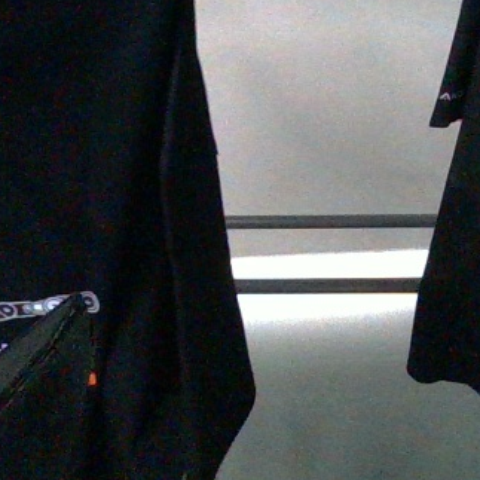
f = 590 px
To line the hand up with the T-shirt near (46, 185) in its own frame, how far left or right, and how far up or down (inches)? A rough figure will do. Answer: Left by 5 inches / down by 3 inches
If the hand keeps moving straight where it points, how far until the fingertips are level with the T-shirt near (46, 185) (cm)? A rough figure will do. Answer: Approximately 17 centimetres
